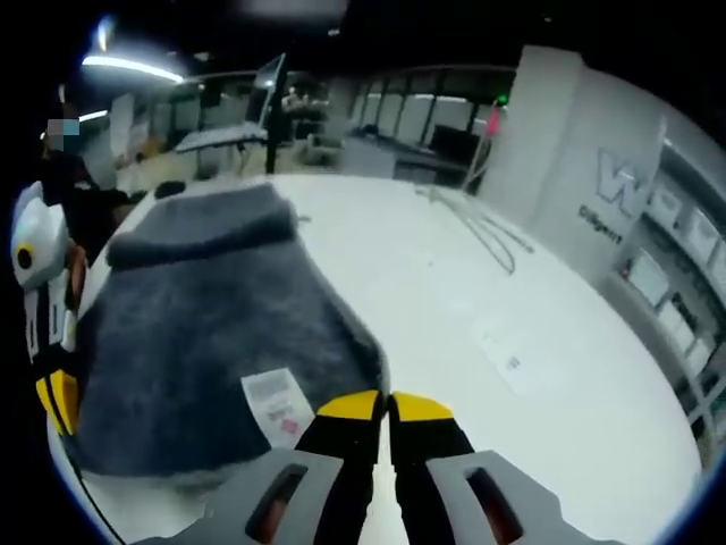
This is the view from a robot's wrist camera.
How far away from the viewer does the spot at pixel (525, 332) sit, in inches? 12.0 inches
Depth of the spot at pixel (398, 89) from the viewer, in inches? 154.8 inches
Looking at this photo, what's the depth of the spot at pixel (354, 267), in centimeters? 33.3 centimeters
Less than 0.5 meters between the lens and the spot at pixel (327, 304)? yes
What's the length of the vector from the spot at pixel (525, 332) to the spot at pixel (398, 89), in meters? 5.586 meters
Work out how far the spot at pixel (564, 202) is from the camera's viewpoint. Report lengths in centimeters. 172.2 centimeters
